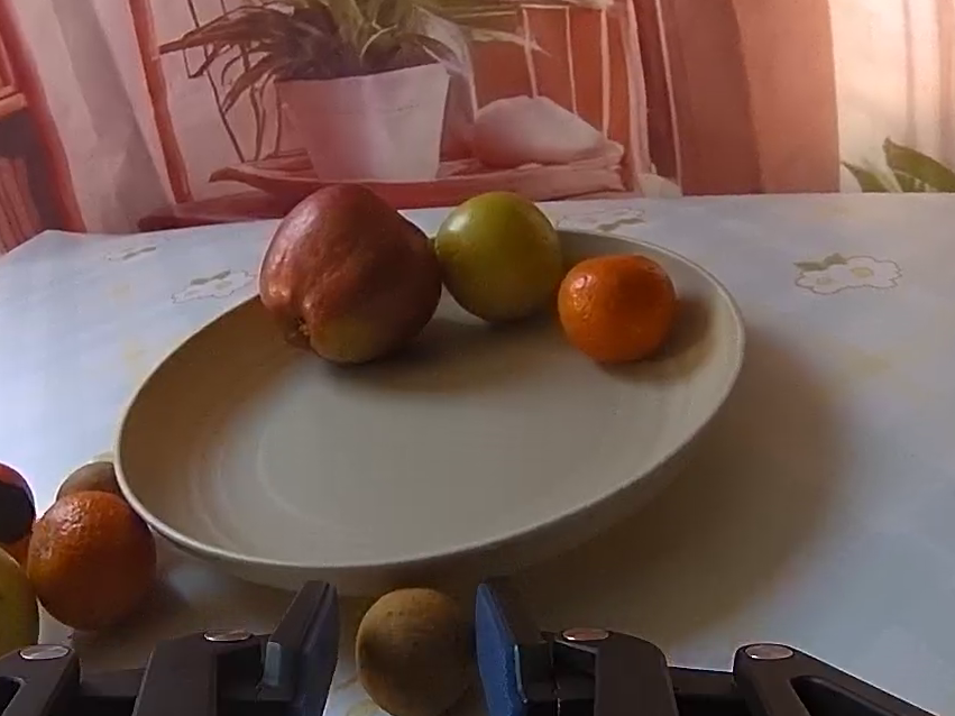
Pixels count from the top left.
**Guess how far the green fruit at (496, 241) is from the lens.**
11.4 in

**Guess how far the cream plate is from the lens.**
9.7 in

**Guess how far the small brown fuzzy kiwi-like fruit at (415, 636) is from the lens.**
5.6 in

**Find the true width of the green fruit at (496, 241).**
1.7 in

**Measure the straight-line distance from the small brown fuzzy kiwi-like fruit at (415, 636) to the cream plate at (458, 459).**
4.3 in

